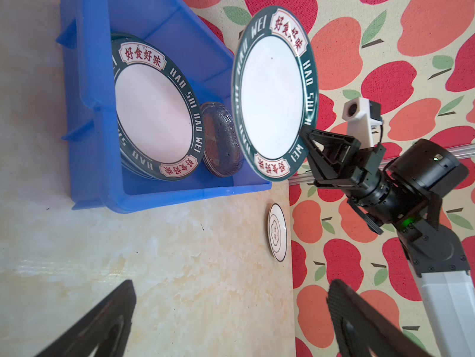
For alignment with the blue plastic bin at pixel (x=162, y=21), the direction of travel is left.
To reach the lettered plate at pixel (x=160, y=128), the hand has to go left.
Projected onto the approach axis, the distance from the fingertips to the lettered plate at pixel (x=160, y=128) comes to 23.4 cm.
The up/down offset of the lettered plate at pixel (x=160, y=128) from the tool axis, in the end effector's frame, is 1.3 cm up.
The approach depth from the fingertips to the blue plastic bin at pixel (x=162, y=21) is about 26.4 cm.
